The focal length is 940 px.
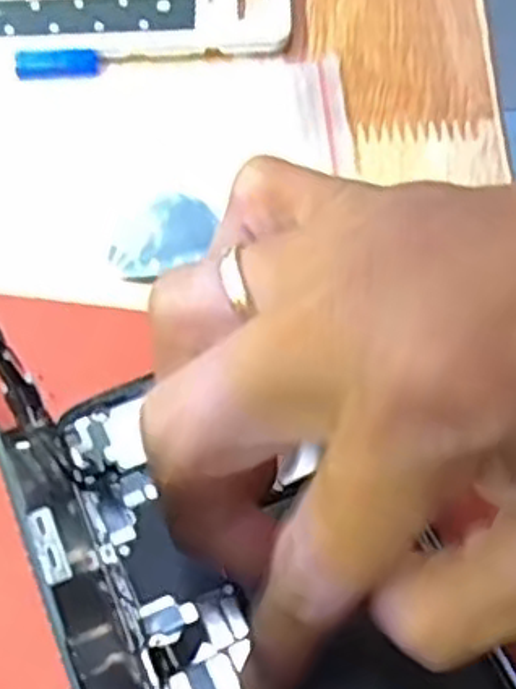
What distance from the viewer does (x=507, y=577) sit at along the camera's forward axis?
161 mm

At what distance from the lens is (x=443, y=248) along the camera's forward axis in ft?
0.527

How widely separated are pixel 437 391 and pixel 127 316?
151mm

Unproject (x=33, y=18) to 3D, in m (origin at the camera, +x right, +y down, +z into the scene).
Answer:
(-0.079, -0.113, 0.360)

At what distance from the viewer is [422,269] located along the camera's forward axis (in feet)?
0.516

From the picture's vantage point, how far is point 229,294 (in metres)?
0.188

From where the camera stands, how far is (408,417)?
14.6 centimetres

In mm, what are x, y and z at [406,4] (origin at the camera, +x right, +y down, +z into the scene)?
(55, -122, 362)

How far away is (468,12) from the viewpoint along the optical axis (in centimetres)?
35.7

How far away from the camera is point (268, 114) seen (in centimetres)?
33.1

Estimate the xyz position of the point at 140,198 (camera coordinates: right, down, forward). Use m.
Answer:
(-0.037, -0.045, 0.313)

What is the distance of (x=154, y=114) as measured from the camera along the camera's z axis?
0.334 m

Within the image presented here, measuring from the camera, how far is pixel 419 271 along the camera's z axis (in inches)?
6.19
